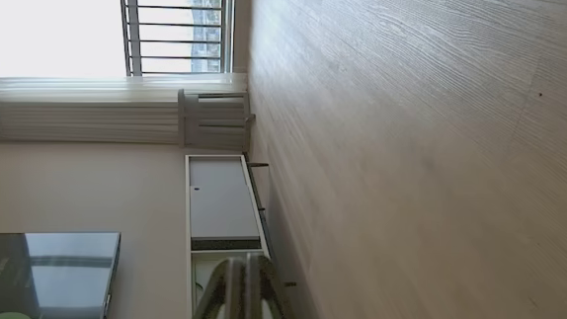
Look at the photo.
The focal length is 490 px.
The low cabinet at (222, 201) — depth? Close to 236.1 centimeters.
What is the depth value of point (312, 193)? Around 198.2 centimeters.
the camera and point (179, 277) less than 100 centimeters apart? no
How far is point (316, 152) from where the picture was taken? 190.4 centimeters or so.
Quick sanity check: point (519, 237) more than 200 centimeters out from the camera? no
